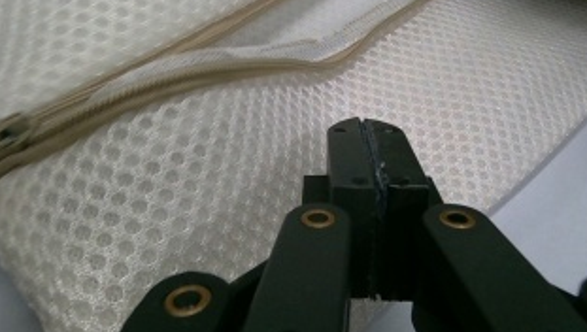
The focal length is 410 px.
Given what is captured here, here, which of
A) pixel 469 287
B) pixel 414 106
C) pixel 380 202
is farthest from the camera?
pixel 414 106

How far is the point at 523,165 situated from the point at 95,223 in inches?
5.06

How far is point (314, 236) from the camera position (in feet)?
0.222

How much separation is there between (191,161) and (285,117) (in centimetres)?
2.9

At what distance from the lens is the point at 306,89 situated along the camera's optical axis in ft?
0.395

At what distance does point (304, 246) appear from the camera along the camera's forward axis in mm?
65

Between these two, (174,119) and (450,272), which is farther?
(174,119)

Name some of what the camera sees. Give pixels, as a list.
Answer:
- mesh [204, 234]
- slider [2, 134]

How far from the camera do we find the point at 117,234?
8.7 cm

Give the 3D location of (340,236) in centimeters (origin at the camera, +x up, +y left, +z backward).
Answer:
(-1.2, -0.8, -6.7)

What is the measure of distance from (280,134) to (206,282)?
0.172ft

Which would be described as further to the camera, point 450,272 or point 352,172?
point 352,172

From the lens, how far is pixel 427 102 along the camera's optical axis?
0.461 ft

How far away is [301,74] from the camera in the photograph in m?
0.122

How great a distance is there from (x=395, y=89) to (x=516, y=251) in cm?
8.7

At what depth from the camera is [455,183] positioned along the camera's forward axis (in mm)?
120

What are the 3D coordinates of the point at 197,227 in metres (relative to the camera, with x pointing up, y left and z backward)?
(-0.013, 0.021, -0.093)

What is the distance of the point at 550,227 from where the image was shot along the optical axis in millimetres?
130
